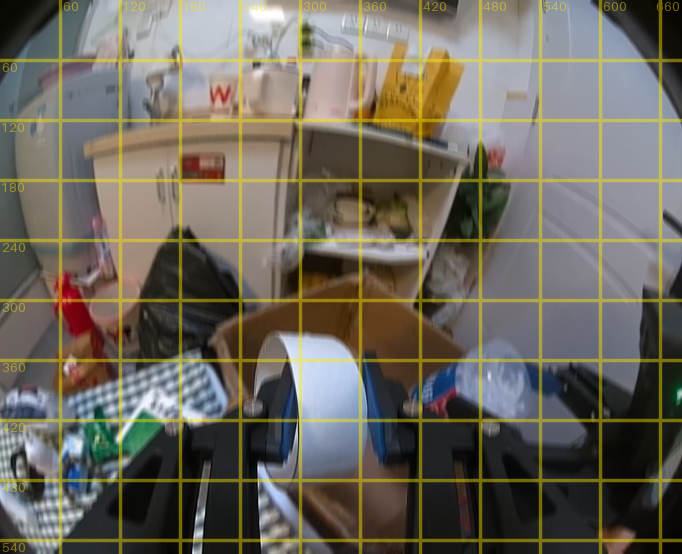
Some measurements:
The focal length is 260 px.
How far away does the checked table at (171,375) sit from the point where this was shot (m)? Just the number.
0.296
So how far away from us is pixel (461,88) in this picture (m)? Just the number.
0.717
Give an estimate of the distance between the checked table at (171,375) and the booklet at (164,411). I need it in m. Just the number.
0.122
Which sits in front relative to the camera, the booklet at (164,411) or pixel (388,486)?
booklet at (164,411)
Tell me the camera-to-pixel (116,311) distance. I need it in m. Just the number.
0.780
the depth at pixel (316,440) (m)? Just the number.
0.088
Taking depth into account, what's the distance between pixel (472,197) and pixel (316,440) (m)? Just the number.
0.891
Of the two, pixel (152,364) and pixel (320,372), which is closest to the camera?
pixel (320,372)
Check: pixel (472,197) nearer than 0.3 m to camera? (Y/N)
N.
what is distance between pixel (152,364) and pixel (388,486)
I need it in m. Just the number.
0.767
